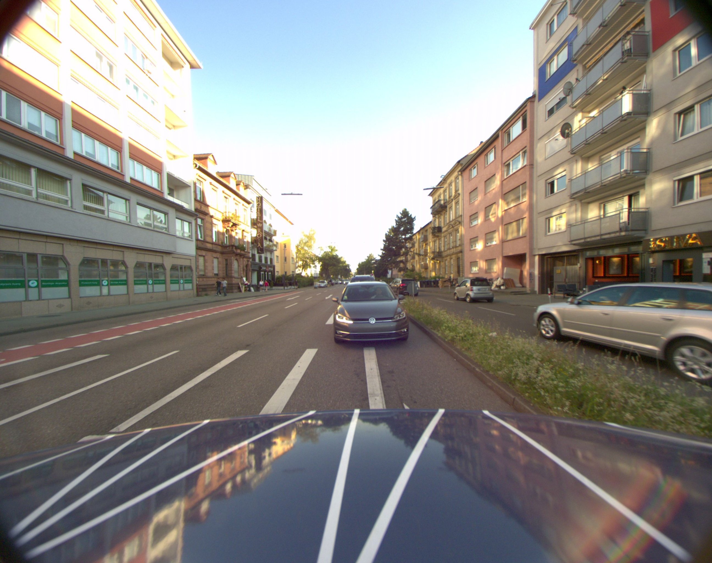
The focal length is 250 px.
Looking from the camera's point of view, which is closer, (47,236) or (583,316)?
(583,316)

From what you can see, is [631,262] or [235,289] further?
[235,289]

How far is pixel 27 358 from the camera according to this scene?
244 inches

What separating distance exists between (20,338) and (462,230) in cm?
3664

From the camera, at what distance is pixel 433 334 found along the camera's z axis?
22.7ft

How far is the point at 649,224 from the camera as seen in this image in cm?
1204

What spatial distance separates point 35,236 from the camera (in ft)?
39.7

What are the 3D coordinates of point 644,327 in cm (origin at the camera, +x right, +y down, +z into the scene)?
(457, 68, 398)

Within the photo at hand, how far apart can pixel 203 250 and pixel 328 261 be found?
1216 inches

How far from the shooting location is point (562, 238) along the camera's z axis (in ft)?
56.0

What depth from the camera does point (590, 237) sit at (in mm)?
14192

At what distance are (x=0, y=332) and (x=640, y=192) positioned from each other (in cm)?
2867

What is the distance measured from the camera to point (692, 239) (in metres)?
10.3

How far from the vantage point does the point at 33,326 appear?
33.5 feet

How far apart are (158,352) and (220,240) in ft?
85.0

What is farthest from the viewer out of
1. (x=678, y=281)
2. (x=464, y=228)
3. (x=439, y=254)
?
(x=439, y=254)

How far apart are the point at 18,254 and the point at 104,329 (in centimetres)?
654

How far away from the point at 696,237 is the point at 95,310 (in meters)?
29.9

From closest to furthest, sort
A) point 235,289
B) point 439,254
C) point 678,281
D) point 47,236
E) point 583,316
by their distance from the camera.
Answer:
point 583,316 < point 47,236 < point 678,281 < point 235,289 < point 439,254

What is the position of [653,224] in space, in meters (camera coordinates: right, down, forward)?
(14.02, -2.84, 11.83)

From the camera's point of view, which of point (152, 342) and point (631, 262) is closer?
point (152, 342)

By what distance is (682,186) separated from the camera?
36.1ft

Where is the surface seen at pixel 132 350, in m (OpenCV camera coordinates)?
(-5.92, 1.74, 6.58)
